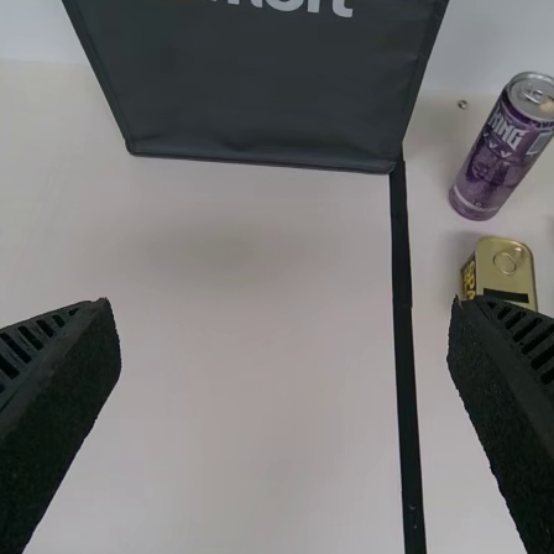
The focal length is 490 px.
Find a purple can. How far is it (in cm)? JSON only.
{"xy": [531, 110], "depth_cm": 39.2}
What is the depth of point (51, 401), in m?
0.082
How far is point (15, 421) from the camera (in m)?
0.072
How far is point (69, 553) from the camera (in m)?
0.365
